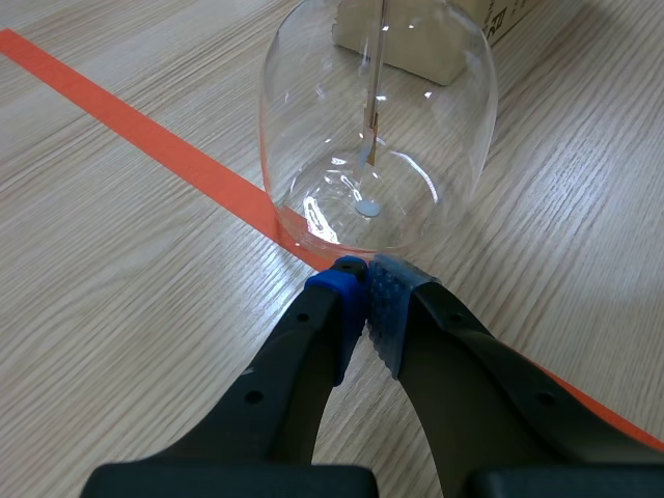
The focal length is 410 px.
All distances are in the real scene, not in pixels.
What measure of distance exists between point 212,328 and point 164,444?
4.7cm

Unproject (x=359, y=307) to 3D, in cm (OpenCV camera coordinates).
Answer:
(0.7, 1.4, 11.9)

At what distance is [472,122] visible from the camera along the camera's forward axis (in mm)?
234

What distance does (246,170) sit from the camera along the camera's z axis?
0.714 feet

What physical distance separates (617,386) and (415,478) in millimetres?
87

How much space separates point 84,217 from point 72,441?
10.7 centimetres

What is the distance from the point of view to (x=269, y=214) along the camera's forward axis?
0.664 feet

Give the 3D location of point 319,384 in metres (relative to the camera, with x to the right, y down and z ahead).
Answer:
(-0.004, 0.027, 0.088)

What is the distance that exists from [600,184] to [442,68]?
11.1 cm

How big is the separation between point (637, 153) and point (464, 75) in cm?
10.8

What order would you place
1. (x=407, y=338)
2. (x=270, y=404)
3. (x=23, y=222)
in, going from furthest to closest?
(x=23, y=222)
(x=407, y=338)
(x=270, y=404)

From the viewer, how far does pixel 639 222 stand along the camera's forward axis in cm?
19.6

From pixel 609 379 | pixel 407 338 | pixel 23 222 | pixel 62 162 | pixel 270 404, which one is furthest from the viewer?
pixel 62 162

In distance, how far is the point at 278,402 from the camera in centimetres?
6.5

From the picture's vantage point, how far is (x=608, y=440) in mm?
57

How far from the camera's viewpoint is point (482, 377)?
73 millimetres

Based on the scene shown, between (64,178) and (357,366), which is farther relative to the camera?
(64,178)

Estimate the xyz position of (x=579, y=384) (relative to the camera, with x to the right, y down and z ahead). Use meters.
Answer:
(0.095, 0.049, 0.157)

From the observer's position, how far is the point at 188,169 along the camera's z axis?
219 mm

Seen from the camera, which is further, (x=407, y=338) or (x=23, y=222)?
(x=23, y=222)

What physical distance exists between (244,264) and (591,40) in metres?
0.28

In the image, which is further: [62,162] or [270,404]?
[62,162]

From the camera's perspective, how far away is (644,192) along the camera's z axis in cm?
20.6
